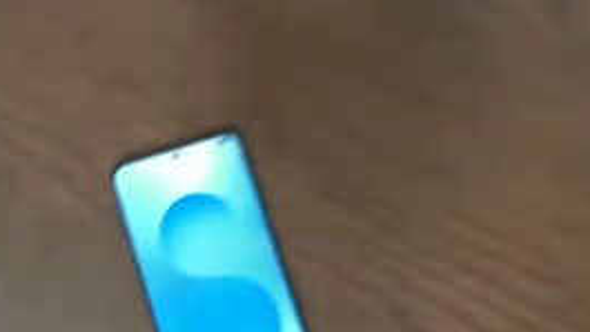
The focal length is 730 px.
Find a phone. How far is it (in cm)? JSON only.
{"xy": [232, 330], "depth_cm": 38.9}
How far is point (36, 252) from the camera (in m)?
0.383
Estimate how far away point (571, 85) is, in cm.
48.4
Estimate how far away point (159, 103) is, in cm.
41.9
